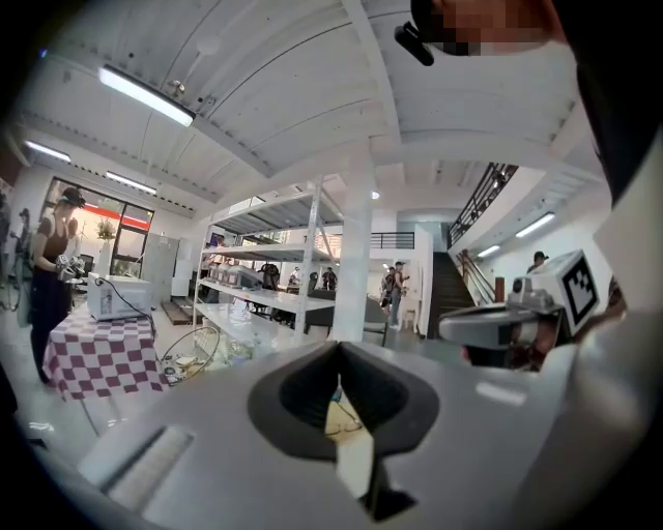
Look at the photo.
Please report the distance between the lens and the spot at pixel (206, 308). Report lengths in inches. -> 69.0in
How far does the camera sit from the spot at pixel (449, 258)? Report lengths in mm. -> 5336mm
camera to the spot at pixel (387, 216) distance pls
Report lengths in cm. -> 730.7cm
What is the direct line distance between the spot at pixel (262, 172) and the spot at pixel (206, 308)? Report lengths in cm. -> 212.7cm
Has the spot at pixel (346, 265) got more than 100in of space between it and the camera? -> no
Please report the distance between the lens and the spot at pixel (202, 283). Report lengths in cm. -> 170.4cm
